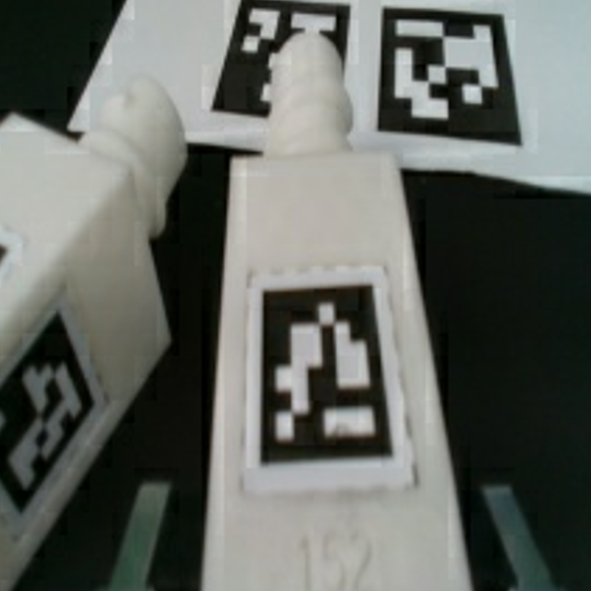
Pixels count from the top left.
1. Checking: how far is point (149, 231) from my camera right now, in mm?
Around 121 mm
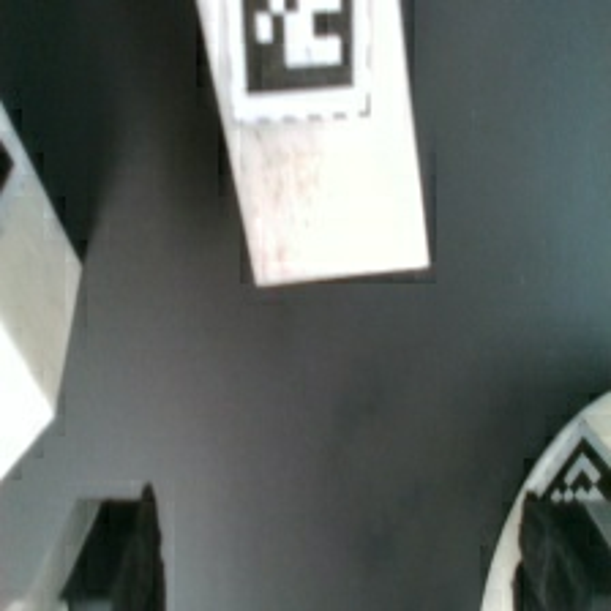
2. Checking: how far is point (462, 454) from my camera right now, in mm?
Around 140 mm
